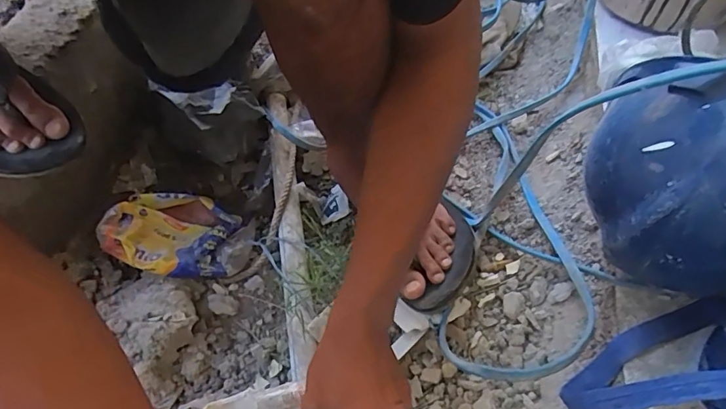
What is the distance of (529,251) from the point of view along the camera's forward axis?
0.56m

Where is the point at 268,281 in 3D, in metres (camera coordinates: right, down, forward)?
(-0.124, 0.100, 0.641)

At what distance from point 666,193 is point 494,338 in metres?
0.24

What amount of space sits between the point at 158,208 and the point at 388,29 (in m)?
0.46

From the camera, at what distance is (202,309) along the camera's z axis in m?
0.62

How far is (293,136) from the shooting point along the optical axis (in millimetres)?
687

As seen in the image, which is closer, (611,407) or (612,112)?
(611,407)

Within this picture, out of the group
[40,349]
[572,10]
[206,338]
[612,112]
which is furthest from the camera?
[572,10]

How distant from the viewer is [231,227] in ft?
2.18

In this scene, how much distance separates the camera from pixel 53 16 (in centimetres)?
63.3

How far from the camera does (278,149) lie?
2.330 ft

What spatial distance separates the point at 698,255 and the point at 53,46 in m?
0.70

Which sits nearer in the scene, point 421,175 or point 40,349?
point 40,349

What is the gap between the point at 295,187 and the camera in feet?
2.21

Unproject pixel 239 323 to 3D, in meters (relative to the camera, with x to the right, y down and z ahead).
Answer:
(-0.160, 0.154, 0.635)

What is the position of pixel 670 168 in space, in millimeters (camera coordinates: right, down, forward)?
(216, -26, 345)

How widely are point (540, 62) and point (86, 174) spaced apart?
2.251 ft

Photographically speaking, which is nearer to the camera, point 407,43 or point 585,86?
point 407,43

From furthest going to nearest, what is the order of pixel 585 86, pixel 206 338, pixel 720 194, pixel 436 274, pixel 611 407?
pixel 585 86, pixel 206 338, pixel 436 274, pixel 611 407, pixel 720 194

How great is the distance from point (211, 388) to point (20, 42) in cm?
48.3

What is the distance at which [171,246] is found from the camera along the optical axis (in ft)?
2.14

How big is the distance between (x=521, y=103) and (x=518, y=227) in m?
0.22

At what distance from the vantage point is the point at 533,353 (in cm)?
50.1
